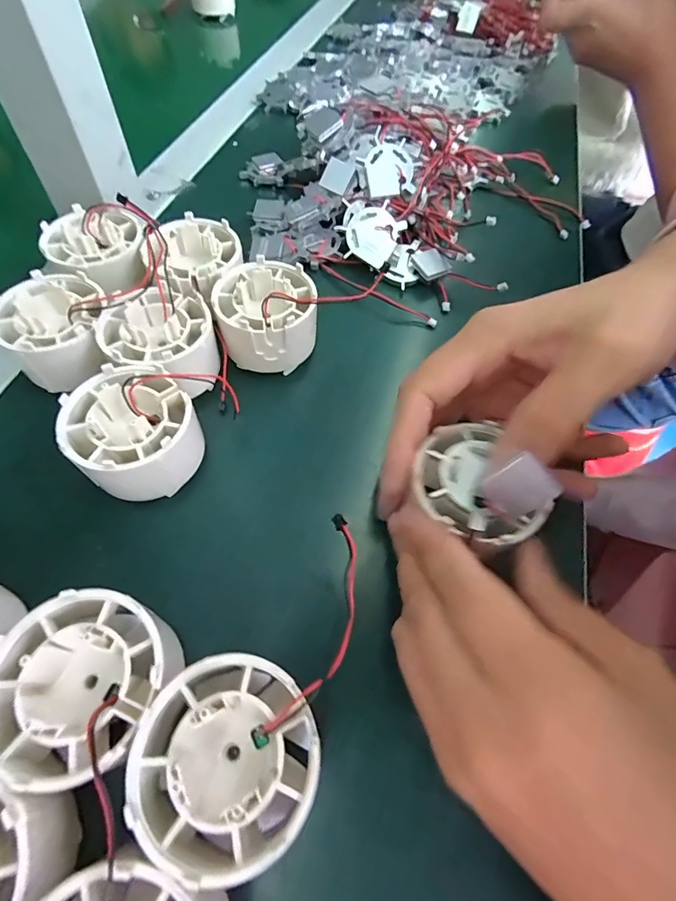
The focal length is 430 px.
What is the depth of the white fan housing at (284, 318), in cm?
23.3
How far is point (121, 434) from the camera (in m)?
0.171
